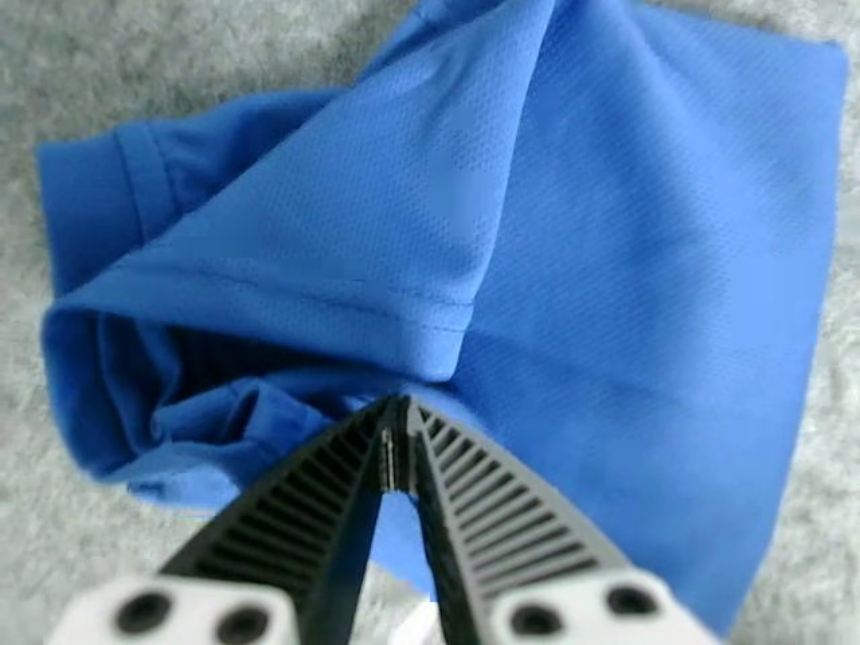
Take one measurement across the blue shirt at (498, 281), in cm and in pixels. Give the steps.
True span ~ 19.4 cm
Edges: (41, 188), (813, 346)
Apparent span = sqrt((813 - 41)**2 + (346 - 188)**2) = 788 px
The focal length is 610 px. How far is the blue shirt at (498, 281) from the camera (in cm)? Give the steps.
Depth = focal length * true span / apparent span = 610 * 19.4 / 788 = 15.0 cm
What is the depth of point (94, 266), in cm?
14.4
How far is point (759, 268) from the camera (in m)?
0.152
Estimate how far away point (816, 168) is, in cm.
15.2
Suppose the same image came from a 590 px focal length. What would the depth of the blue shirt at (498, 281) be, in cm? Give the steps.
Depth = focal length * true span / apparent span = 590 * 19.4 / 788 = 14.5 cm
